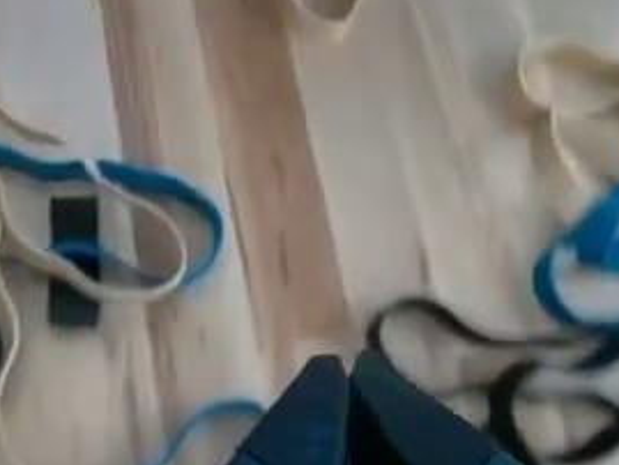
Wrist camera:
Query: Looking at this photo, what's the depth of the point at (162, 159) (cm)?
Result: 33.0 cm
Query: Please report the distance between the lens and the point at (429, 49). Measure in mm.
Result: 389 mm
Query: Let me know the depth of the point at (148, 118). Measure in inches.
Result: 13.2 in
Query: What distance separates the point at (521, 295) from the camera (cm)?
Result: 35.4 cm
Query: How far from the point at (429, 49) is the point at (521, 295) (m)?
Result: 0.134 m
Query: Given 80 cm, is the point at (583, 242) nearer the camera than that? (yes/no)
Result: Yes
